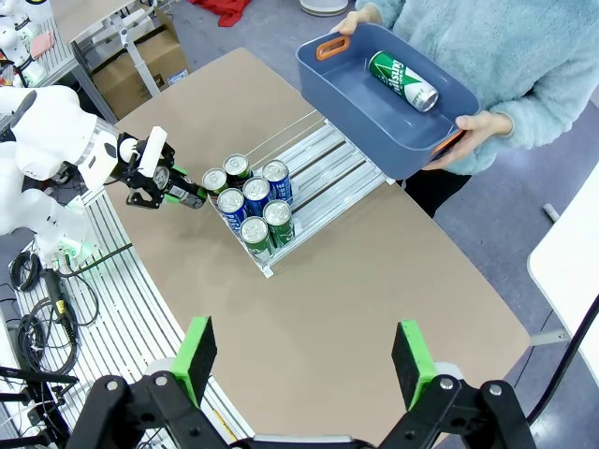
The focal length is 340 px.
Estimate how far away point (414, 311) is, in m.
0.670
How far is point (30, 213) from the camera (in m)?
0.683
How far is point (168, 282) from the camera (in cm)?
72.0
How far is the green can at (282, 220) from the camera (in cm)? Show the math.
Physical span ≈ 4.4 cm
Edges: (269, 226), (292, 217)
Apparent span = √((292 − 269)² + (226 − 217)²) = 25 px
Depth = focal length × physical span ÷ apparent span = 340 × 4.4 ÷ 25 = 59.8 cm
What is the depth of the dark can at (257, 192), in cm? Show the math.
Physical span ≈ 6.2 cm
Edges: (252, 178), (263, 207)
Apparent span = √((263 − 252)² + (207 − 178)²) = 31 px
Depth = focal length × physical span ÷ apparent span = 340 × 6.2 ÷ 31 = 68.0 cm
